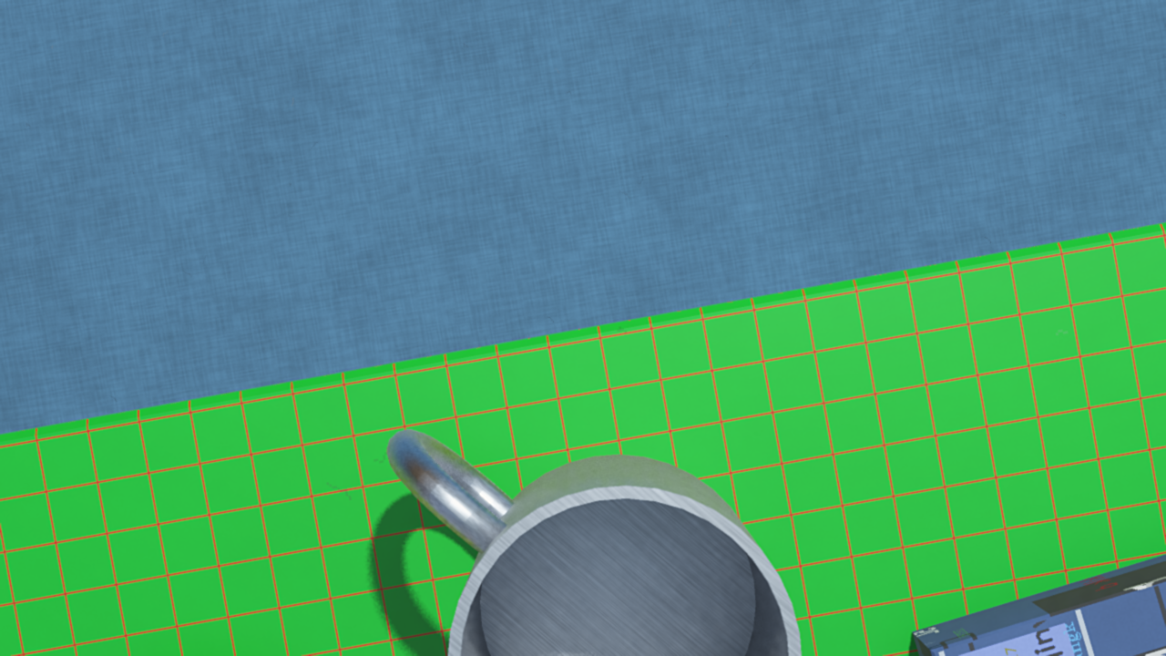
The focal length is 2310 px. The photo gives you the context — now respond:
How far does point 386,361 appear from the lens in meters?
1.59

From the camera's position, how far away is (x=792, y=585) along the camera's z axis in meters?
0.67

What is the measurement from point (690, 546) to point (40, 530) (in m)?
0.19

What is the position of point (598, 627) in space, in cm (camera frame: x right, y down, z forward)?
(0.5, 8.6, 66.9)

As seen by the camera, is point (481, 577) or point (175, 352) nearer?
point (481, 577)

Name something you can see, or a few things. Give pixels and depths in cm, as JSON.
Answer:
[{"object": "mug", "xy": [600, 560], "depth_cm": 66.8}]

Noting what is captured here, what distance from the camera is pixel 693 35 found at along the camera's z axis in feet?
5.21

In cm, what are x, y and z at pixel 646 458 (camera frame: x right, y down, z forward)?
(1.8, 3.8, 66.5)

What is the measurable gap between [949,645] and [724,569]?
70 mm

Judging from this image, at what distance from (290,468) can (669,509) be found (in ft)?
0.36

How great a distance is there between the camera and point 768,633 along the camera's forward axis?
621 mm

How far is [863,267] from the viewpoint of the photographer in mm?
1591

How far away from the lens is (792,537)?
672mm

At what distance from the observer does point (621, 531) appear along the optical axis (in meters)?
0.67

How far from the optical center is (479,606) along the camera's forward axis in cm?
66.4

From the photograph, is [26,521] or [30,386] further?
[30,386]

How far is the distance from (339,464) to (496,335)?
92.0cm

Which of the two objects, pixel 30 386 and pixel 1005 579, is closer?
pixel 1005 579
